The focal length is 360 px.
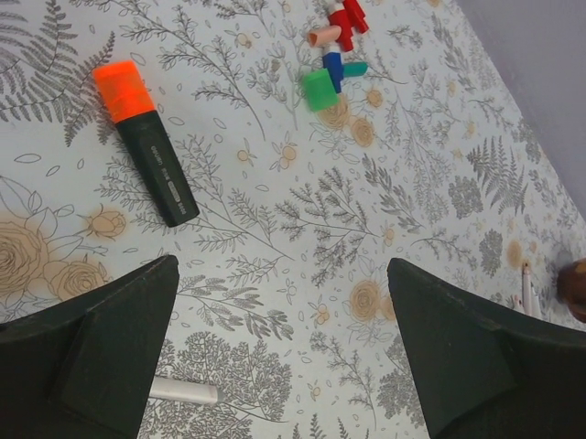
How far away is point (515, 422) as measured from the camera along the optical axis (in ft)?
0.232

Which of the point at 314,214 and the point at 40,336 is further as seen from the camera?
the point at 314,214

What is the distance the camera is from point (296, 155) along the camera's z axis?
0.982ft

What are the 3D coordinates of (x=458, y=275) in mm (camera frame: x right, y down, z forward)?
(204, 63, 422)

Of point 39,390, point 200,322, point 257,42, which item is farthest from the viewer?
point 257,42

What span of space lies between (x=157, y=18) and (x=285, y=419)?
1.037 ft

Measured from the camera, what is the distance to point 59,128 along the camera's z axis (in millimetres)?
210

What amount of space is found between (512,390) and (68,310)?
0.101 meters

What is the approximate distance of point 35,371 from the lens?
66 mm

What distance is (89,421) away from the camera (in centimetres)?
8.4

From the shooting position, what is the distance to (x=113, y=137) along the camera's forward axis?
22.5 cm

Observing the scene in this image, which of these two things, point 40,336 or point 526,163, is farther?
point 526,163

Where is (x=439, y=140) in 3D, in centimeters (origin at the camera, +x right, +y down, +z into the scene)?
(17.2, -9.3, 40.2)

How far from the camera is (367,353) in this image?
0.343 metres

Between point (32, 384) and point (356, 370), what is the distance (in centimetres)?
31.3

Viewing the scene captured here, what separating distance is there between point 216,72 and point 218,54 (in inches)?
0.55

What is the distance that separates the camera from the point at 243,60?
27.4 cm

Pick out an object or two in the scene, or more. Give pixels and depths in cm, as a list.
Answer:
- orange cap (124, 90): 21.4 cm
- white pen (183, 391): 23.7 cm
